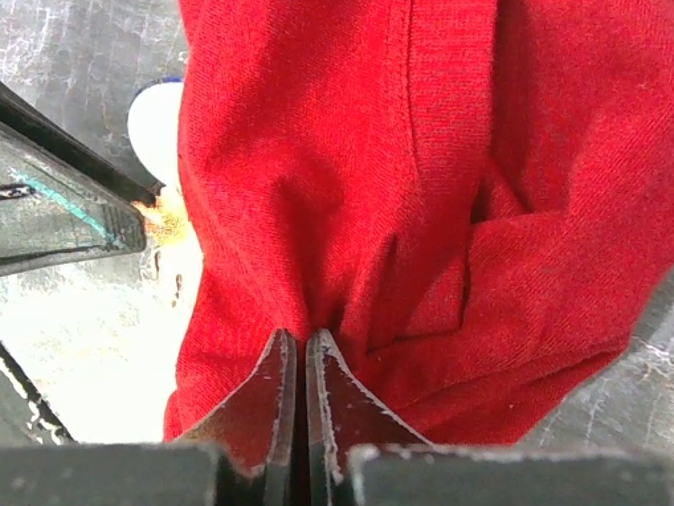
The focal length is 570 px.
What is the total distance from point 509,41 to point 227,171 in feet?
0.229

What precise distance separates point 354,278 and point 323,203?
0.064ft

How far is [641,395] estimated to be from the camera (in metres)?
0.134

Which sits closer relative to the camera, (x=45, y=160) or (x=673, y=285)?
(x=673, y=285)

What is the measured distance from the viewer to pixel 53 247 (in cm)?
17.1

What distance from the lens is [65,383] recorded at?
0.227 metres

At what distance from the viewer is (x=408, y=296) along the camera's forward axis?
0.433ft

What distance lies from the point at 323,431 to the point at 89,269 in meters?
0.172

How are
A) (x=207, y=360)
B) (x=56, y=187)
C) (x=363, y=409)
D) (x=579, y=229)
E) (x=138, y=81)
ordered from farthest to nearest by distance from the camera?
(x=138, y=81), (x=56, y=187), (x=207, y=360), (x=579, y=229), (x=363, y=409)

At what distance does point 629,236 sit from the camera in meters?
0.119

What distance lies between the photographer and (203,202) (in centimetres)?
13.3

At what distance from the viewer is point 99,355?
0.218 meters

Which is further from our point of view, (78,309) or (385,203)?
(78,309)

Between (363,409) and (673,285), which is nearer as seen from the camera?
(363,409)

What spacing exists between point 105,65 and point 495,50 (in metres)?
0.159

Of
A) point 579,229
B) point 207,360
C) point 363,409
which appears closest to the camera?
point 363,409

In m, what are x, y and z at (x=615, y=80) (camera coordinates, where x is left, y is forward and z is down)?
(-0.058, 0.123, -0.036)

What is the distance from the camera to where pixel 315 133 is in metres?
0.134

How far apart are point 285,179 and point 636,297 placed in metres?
0.080

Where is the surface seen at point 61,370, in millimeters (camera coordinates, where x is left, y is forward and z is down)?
(114, 228, 48)

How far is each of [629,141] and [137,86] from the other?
6.72 inches

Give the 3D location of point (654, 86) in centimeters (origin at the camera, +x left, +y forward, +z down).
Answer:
(-6.3, 11.7, -3.3)

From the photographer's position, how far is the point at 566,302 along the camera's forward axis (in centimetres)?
12.2
